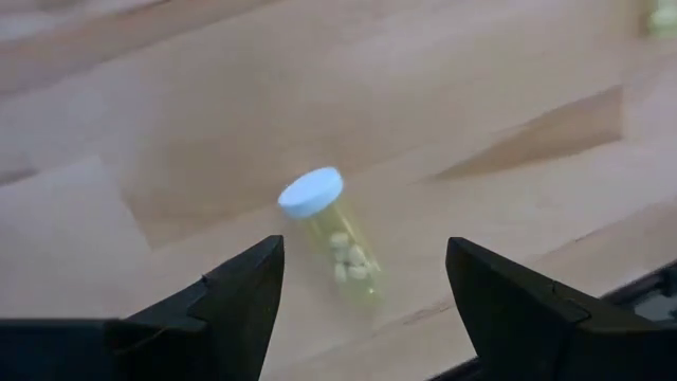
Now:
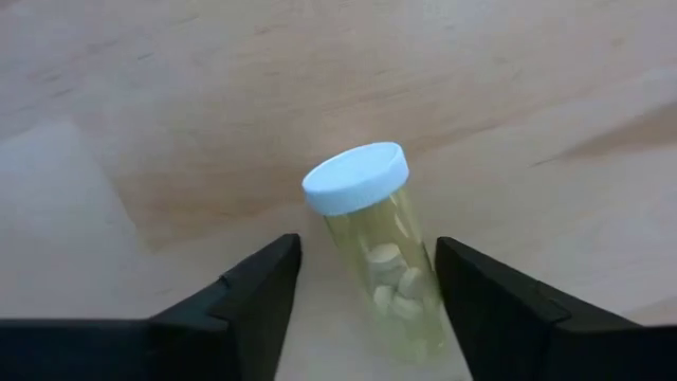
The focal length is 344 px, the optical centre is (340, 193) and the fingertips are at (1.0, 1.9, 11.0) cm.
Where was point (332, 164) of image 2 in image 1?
[297, 185]
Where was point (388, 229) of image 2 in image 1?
[338, 223]
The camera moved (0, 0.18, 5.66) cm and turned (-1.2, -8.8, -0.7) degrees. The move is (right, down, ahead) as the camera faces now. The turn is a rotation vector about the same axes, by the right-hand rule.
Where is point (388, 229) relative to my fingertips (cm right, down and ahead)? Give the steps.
Same point in image 1: (338, 223)
Lens distortion: too large to triangulate
Depth by eye ≈ 9.2 cm
Right of the camera = (x - centre x) * depth / focal length = (388 - 340) * 9.2 / 344 = 1.3 cm
Down from the camera = (y - centre y) * depth / focal length = (229 - 193) * 9.2 / 344 = 1.0 cm
From the fingertips = (right, down, depth) - fingertips = (1.3, 1.0, 9.2) - (1.0, 1.9, 11.0) = (0.3, -0.9, -1.8) cm
Is that point where the fingertips would close? maybe
